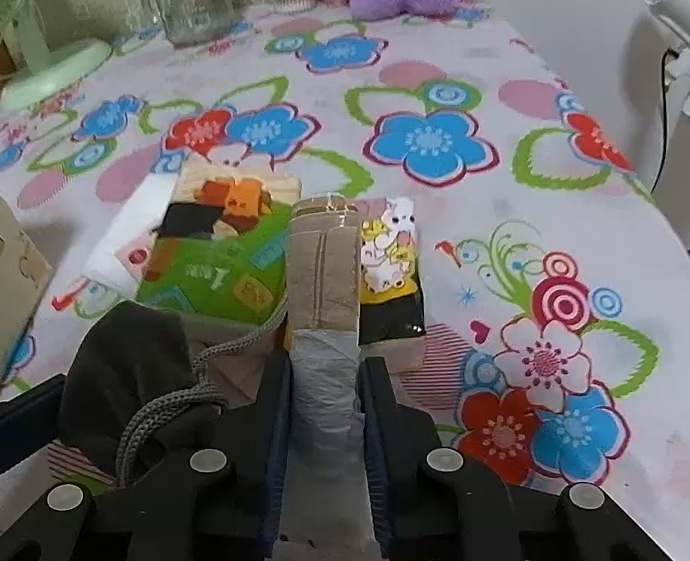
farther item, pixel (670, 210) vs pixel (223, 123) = pixel (670, 210)
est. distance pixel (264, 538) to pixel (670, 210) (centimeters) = 109.6
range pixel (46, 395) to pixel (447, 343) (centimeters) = 14.4
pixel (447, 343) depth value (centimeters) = 17.9
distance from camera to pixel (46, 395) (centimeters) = 11.3
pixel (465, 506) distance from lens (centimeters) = 6.9
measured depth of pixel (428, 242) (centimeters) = 21.6
